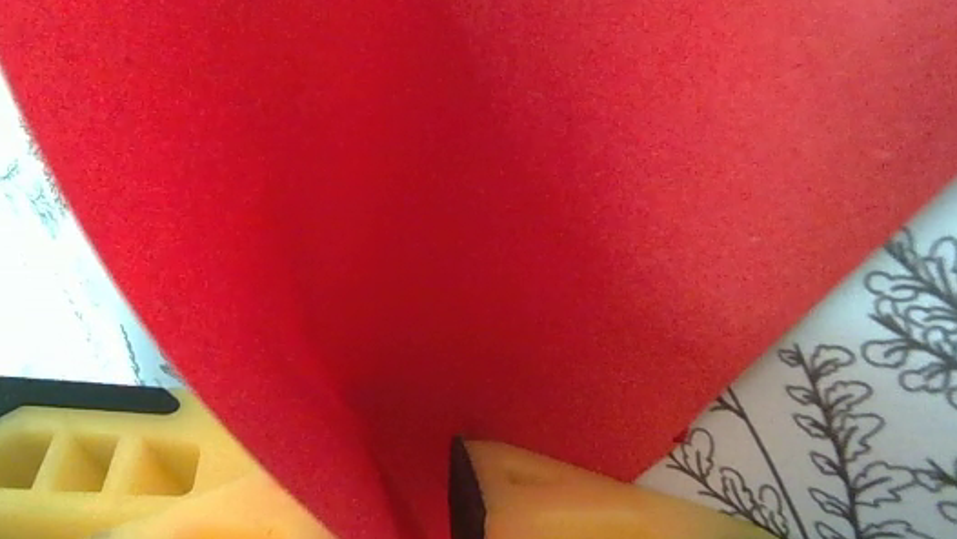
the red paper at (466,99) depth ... 3 inches
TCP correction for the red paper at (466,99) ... right: 0 inches; up: 2 inches
